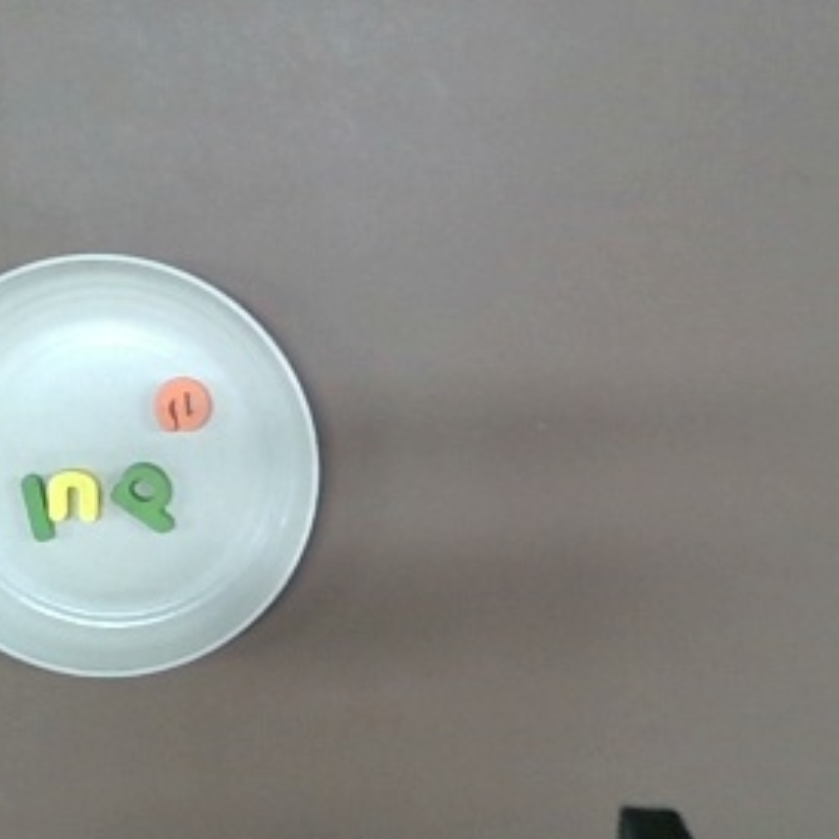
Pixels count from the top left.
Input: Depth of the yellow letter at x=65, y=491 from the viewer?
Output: About 56.1 cm.
